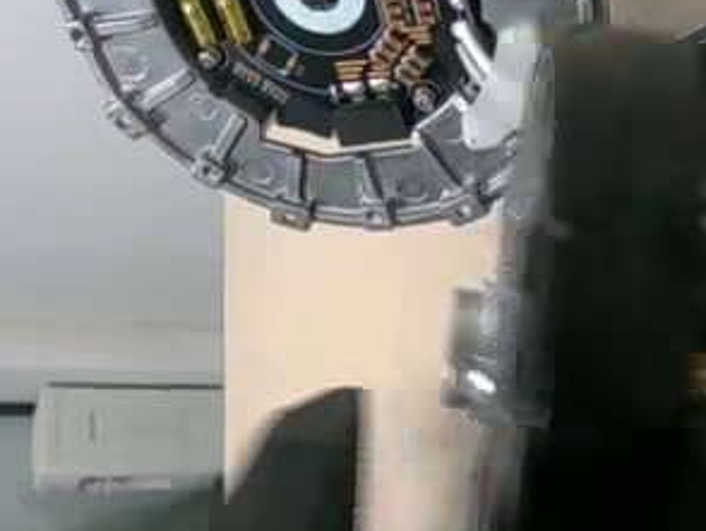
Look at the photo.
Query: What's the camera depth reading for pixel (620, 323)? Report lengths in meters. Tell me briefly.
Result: About 0.074 m.
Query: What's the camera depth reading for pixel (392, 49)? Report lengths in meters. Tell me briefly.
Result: About 0.159 m.
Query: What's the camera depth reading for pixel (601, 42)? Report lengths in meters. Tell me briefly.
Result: About 0.084 m.
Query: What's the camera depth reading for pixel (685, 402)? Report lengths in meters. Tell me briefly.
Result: About 0.074 m.
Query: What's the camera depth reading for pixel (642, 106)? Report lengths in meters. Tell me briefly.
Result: About 0.079 m.
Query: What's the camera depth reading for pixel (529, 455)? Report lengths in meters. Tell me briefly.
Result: About 0.077 m.
